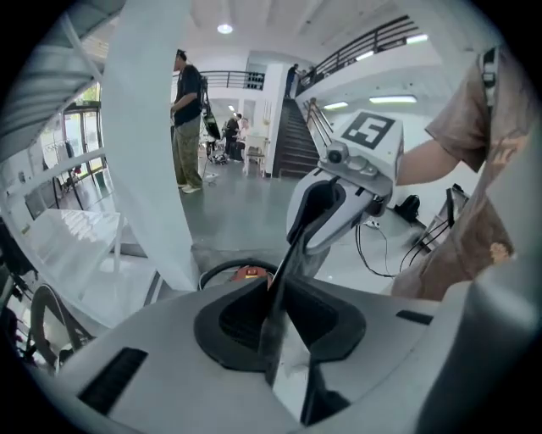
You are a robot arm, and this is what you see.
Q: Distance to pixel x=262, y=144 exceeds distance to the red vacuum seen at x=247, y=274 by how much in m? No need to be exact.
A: 1.7
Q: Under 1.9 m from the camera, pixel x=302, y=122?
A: No
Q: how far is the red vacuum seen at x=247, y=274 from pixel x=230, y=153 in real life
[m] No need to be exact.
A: 3.6
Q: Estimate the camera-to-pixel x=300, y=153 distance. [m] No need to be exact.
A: 2.9
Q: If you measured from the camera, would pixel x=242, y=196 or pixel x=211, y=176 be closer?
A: pixel x=242, y=196
